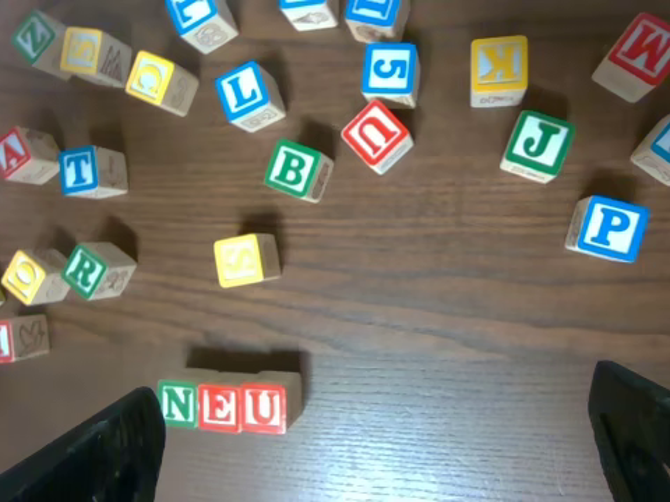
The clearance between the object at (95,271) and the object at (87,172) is 1.2 inches.
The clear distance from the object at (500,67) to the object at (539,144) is 0.3 inches.
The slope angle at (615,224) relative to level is 1°.
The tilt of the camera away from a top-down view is 16°.
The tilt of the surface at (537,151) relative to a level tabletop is 1°.
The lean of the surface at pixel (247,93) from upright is 89°.
